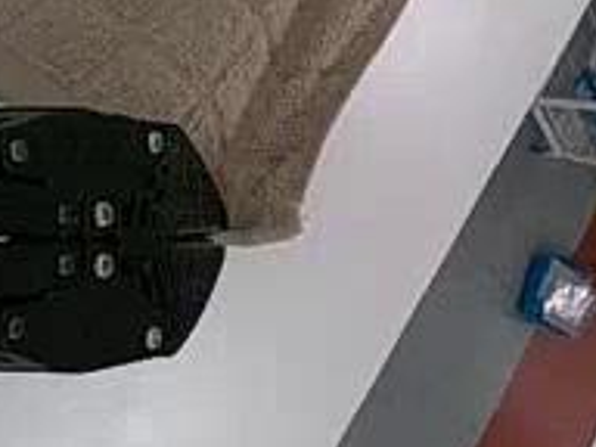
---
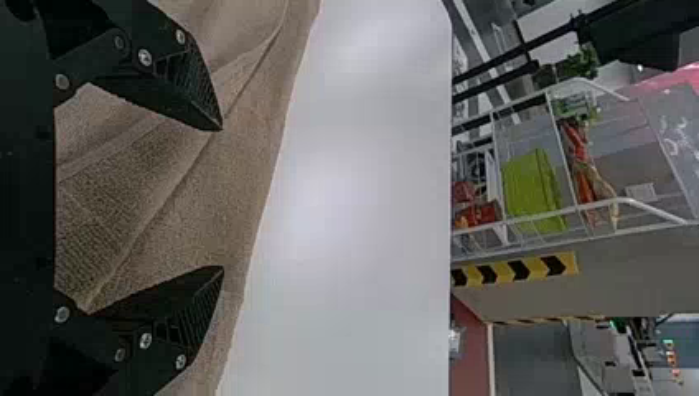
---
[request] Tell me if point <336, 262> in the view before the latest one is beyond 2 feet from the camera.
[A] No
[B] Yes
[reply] [A]
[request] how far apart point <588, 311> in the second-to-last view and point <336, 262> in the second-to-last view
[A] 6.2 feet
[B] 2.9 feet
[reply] [A]
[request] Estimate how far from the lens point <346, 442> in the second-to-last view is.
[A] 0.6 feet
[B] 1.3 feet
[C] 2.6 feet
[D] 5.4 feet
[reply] [D]
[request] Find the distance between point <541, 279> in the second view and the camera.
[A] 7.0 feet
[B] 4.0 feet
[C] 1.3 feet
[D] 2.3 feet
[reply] [A]
